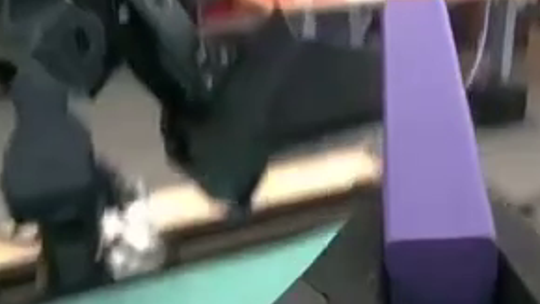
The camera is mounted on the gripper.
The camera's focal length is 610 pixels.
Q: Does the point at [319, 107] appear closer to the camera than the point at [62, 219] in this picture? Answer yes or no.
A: Yes
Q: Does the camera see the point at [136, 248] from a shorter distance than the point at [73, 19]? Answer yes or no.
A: No
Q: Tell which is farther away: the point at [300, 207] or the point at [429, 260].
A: The point at [300, 207]
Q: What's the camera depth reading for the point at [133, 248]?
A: 615 mm
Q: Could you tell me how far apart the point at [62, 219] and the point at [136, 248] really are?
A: 80 mm
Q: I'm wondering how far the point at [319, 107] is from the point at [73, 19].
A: 71 mm
